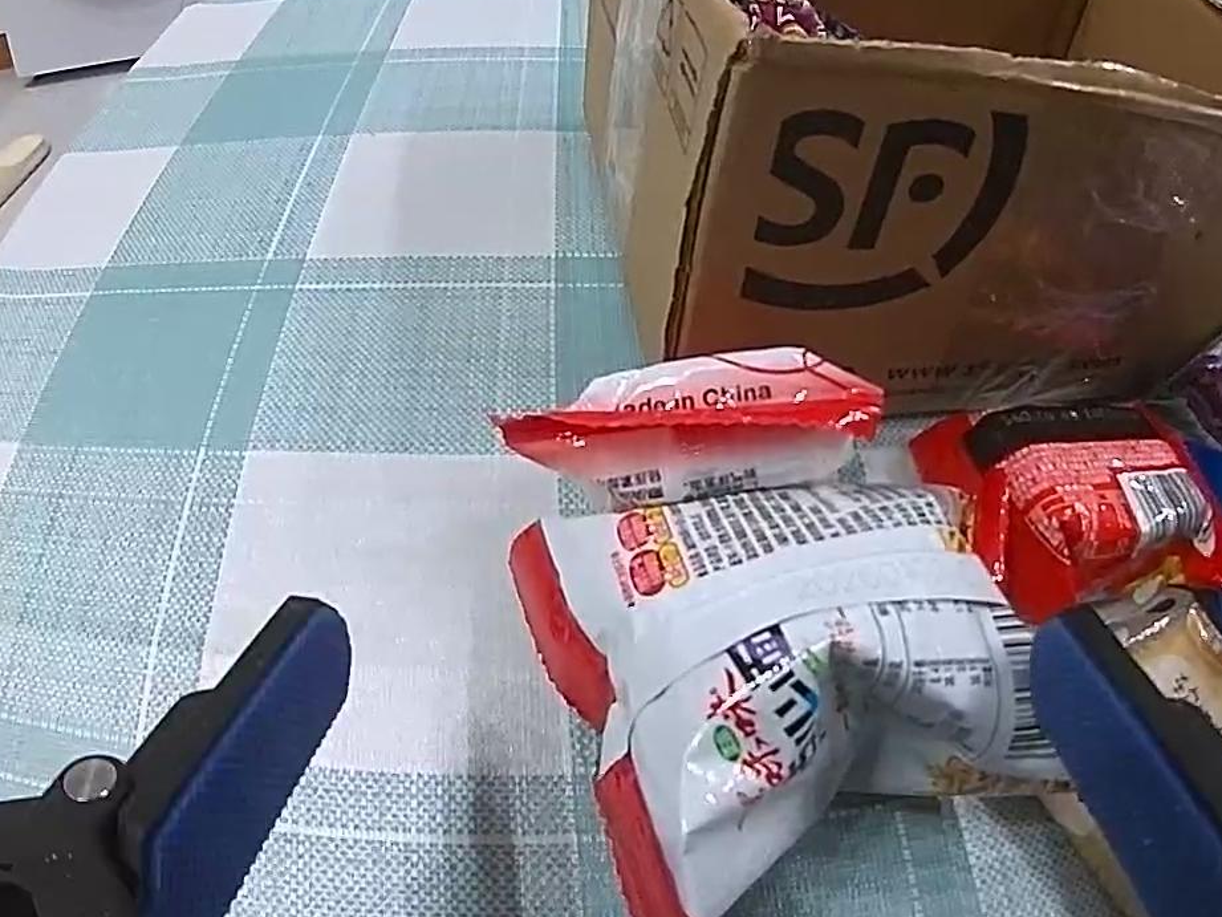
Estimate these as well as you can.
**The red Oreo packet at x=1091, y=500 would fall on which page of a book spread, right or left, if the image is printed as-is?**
right

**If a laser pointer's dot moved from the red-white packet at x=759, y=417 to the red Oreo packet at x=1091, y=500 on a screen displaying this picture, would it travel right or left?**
right

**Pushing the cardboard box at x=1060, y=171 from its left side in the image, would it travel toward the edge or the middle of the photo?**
the edge

